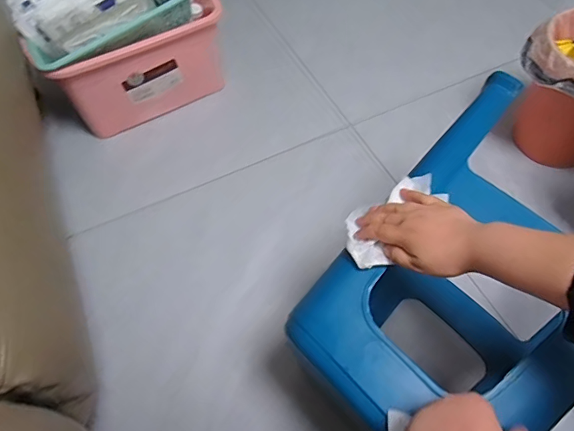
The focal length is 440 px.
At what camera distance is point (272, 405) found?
2.443ft

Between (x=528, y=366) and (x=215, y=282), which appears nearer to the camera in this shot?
(x=528, y=366)

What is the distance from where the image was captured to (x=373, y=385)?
18.80 inches

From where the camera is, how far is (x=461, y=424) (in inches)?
14.49

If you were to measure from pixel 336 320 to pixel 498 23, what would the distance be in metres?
1.24

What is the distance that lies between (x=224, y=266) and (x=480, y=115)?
51.8cm

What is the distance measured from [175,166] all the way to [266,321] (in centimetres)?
44.6

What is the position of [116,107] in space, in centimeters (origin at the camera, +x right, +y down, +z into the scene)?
(-37.8, -24.5, 101.9)

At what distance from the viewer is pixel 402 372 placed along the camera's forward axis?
1.554ft

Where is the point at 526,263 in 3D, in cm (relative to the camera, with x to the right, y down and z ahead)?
(21.3, 4.2, 37.9)

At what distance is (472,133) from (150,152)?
74.2 cm

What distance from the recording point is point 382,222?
525 millimetres

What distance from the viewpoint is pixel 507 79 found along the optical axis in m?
0.61

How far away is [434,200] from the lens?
51.4 centimetres

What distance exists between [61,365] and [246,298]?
0.36 meters

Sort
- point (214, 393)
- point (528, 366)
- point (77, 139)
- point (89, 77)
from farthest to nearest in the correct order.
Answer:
point (77, 139)
point (89, 77)
point (214, 393)
point (528, 366)

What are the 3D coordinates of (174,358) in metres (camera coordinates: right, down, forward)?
(-0.182, 0.232, 0.756)

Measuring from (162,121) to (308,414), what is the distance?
29.09 inches

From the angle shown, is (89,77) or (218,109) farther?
(218,109)

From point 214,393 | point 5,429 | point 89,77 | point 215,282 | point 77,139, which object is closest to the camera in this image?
point 5,429

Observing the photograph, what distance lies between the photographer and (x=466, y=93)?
110.1 cm

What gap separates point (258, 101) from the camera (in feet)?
3.69

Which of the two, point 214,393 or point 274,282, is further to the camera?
point 274,282
